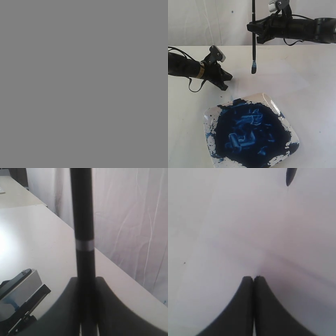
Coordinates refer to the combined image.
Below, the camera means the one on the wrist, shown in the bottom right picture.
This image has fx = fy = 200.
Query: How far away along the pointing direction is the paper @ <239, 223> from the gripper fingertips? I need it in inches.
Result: 2.1
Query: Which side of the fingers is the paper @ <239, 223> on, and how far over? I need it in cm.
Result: 1.1 left
